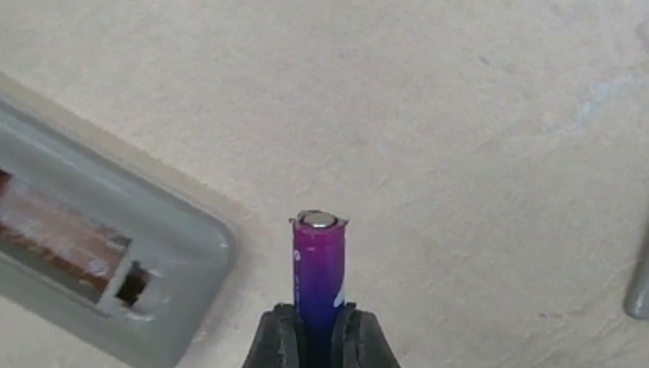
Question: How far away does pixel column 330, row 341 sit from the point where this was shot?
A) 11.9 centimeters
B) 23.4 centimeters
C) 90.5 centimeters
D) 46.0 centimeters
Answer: A)

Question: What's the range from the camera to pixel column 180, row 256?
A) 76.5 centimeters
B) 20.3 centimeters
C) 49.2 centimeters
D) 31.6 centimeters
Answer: B)

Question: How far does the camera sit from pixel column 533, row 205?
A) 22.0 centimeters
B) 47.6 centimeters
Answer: A)

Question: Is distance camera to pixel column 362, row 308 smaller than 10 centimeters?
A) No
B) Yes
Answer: A)

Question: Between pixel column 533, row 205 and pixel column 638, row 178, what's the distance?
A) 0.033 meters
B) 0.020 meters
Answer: A)

